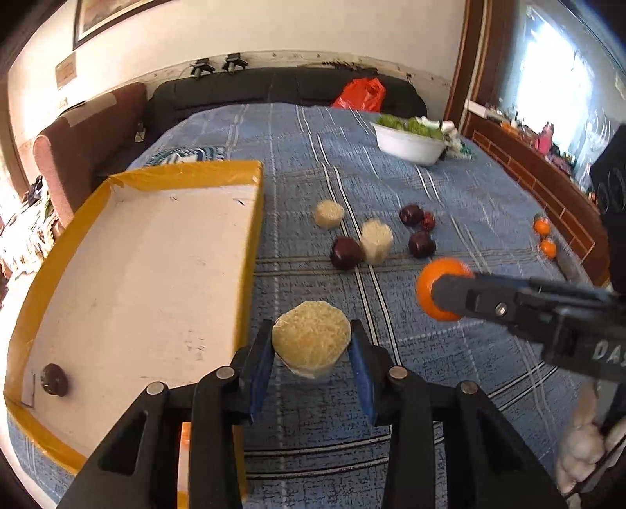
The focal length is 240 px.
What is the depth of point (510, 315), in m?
0.074
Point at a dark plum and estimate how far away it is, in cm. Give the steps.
Position in the image: (346, 252)
Endpoints: (343, 270), (350, 237)
Size in the image = sqrt((350 - 343)^2 + (270 - 237)^2) = 34 px
Actual size ≈ 3.0 cm
Distance = focal length * actual size / size in the image = 240 * 3.0 / 34 = 21.2 cm
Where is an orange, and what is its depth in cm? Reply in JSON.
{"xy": [427, 288], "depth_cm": 11.9}
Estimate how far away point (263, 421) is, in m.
0.125
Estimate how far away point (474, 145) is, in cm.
55.7
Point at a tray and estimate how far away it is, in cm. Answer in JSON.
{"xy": [250, 243], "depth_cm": 17.6}
